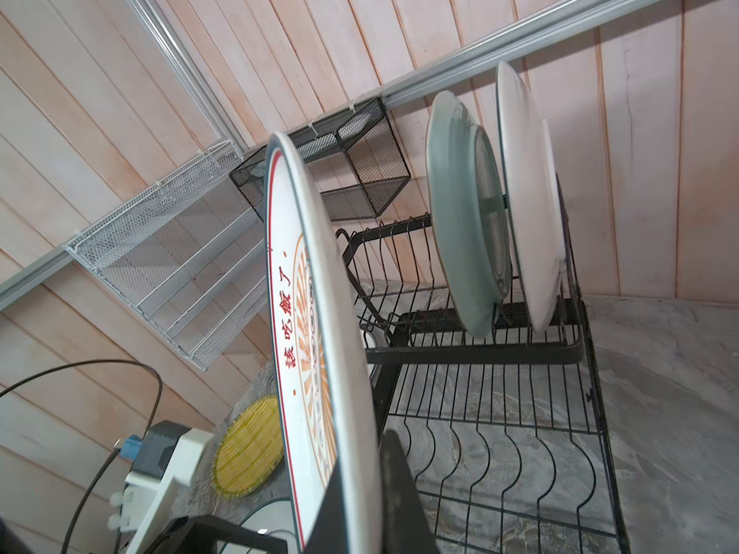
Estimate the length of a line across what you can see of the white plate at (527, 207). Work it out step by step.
Real size ≈ 15.7 cm
Edges: (515, 72), (550, 319)
Size in the image = √((550 − 515)² + (319 − 72)²) = 249 px
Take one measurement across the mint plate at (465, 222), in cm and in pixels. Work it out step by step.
Real size ≈ 17.5 cm
Edges: (446, 91), (491, 334)
Size in the image = √((491 − 446)² + (334 − 91)²) = 247 px
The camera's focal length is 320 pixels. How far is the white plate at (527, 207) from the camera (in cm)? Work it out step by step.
Depth = focal length × real size ÷ size in the image = 320 × 15.7 ÷ 249 = 20.2 cm
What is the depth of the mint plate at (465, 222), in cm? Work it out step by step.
Depth = focal length × real size ÷ size in the image = 320 × 17.5 ÷ 247 = 22.7 cm
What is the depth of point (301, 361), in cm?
18.8
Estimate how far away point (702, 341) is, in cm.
39.5
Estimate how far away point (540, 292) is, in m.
0.20
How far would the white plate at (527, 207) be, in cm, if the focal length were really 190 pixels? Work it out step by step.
Depth = focal length × real size ÷ size in the image = 190 × 15.7 ÷ 249 = 12.0 cm
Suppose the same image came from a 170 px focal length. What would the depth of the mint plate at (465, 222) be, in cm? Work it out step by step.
Depth = focal length × real size ÷ size in the image = 170 × 17.5 ÷ 247 = 12.0 cm
